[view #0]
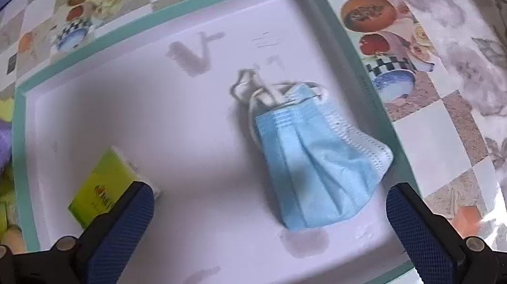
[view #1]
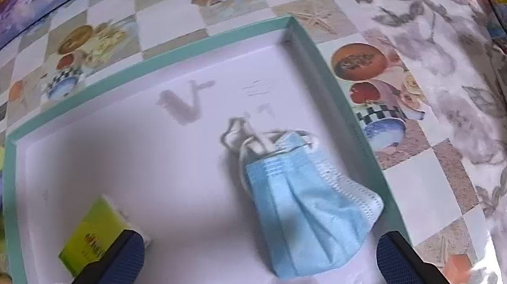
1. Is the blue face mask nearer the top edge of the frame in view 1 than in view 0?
no
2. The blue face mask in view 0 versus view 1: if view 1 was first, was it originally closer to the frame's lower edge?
yes
